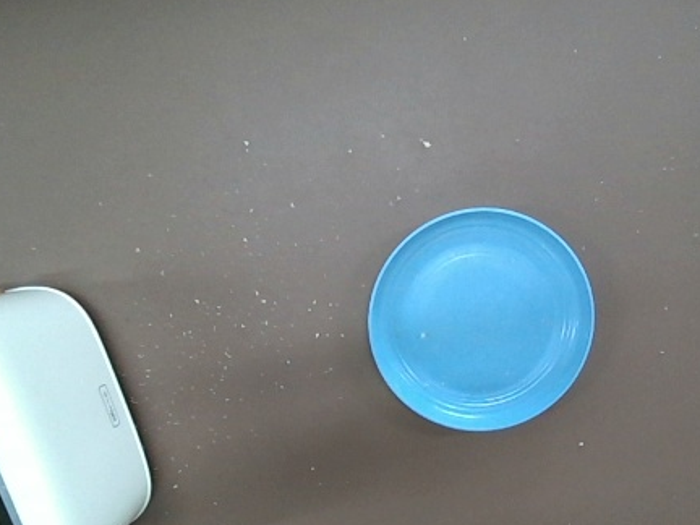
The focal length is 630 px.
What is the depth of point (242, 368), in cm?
57.2
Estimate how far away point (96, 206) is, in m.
0.542
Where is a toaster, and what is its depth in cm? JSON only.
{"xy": [13, 467], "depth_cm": 41.3}
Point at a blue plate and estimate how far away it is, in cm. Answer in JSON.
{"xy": [482, 310], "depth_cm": 56.5}
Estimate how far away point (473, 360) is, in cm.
57.3
